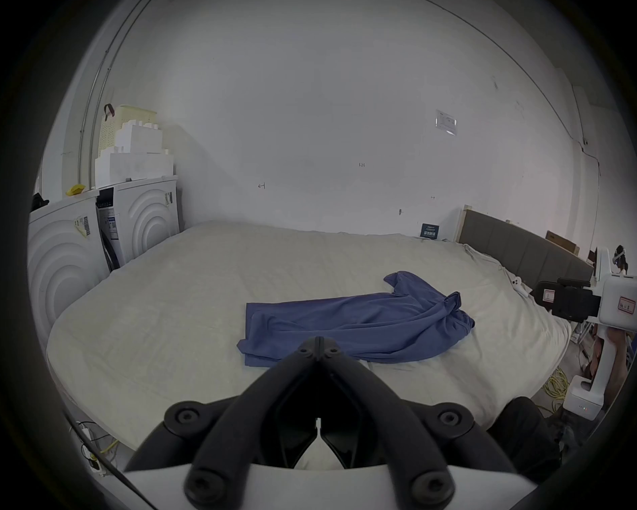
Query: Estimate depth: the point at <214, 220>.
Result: 119.2 cm
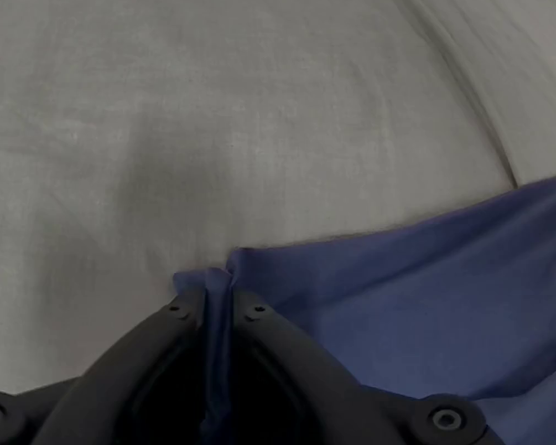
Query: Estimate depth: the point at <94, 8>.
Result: 16.8 cm
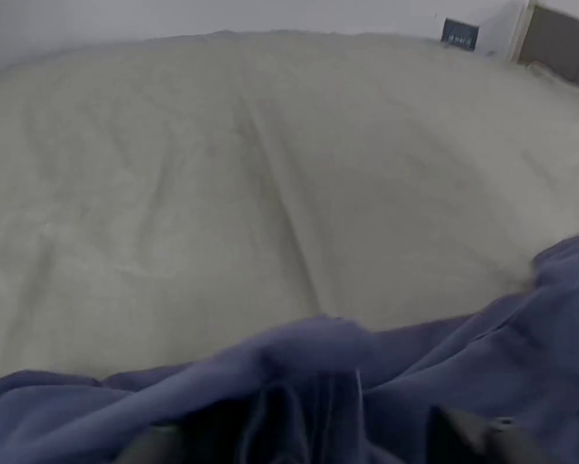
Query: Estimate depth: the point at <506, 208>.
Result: 26.8 cm
